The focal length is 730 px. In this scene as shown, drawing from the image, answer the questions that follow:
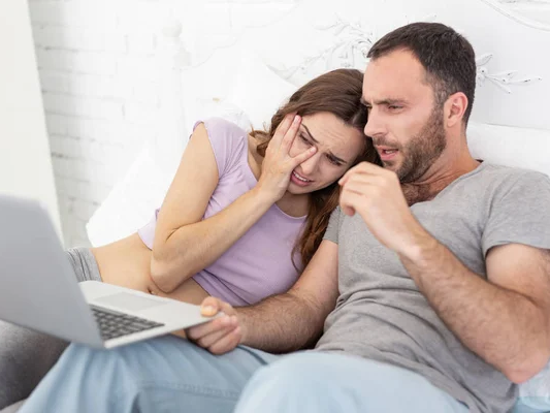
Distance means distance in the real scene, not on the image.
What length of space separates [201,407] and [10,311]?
34 centimetres

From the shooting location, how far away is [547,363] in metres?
1.28

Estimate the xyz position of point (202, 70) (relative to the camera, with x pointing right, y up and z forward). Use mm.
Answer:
(-217, 408, 2205)

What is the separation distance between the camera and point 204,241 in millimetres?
1486

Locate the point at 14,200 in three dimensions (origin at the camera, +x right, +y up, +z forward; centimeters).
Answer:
(-35, 1, 98)

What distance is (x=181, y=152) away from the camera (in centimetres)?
213

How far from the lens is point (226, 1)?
229 cm

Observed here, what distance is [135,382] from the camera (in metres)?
1.10

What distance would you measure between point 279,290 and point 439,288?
0.52 metres

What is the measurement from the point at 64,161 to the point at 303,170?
1818 millimetres

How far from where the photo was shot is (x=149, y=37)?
2.56 meters

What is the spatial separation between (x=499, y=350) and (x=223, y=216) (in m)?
0.62

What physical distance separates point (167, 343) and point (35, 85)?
1913 millimetres

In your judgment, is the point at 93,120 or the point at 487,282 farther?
the point at 93,120

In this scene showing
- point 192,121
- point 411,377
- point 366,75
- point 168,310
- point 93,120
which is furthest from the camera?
point 93,120

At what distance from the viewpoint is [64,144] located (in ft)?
9.96

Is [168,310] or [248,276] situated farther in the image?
[248,276]

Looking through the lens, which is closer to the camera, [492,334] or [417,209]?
[492,334]

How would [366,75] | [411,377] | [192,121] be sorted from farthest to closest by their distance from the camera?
[192,121]
[366,75]
[411,377]

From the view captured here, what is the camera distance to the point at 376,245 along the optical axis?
1426mm

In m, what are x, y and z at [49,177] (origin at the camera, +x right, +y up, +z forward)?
(-0.91, 0.12, 2.93)

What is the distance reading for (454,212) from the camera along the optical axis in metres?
1.35

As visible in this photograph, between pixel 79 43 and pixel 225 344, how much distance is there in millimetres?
1900
